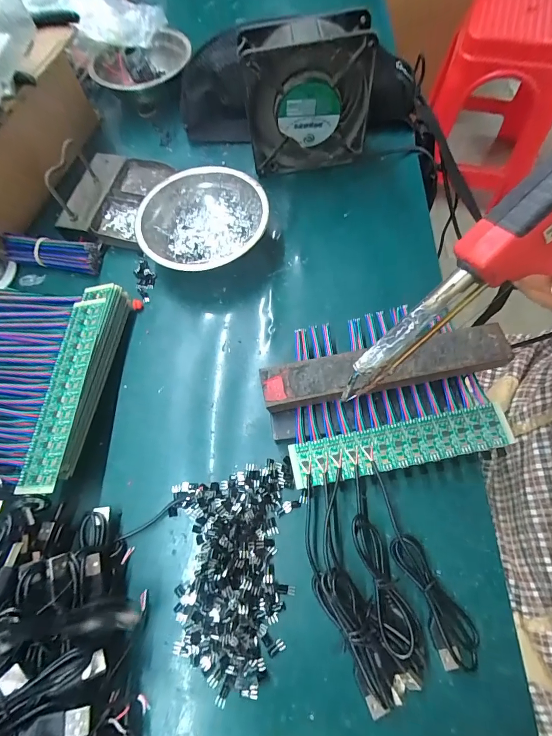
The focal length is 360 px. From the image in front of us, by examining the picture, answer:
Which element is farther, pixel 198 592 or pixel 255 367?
pixel 255 367

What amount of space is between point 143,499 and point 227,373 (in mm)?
123

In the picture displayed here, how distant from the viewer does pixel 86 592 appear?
0.231 m

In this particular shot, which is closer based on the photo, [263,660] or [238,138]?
[263,660]

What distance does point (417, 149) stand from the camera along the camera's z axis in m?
0.404

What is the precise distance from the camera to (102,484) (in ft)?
0.956

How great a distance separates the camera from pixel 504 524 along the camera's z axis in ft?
1.082

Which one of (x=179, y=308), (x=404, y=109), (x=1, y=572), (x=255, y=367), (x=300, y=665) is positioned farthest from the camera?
(x=404, y=109)

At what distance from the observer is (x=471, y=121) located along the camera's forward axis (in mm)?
1301

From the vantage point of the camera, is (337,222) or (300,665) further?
(337,222)

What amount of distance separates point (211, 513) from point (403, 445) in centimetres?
15.5

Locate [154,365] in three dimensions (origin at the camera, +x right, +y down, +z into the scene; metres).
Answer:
(-0.111, -0.002, 0.328)

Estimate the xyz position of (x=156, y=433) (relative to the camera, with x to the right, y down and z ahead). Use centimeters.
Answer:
(-10.1, 5.5, 30.4)

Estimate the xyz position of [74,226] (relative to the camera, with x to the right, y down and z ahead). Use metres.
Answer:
(-0.209, -0.147, 0.374)

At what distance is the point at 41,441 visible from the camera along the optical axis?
0.266m

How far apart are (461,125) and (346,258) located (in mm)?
1361

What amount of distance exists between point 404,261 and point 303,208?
12.3 cm

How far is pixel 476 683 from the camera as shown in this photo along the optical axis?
0.731 feet

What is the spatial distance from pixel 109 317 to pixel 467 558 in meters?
0.341

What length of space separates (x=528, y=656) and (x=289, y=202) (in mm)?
471

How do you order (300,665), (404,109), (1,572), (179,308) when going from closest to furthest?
(1,572), (300,665), (179,308), (404,109)

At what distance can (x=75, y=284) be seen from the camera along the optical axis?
1.237 ft

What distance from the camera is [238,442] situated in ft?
0.975
